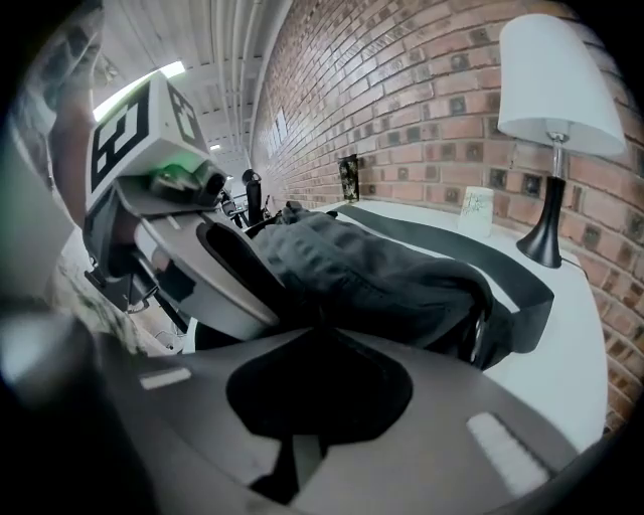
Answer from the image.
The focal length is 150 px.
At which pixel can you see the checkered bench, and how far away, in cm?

no checkered bench visible

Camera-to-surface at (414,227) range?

approximately 22.9 cm

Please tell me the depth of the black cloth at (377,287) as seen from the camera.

approximately 9.6 cm

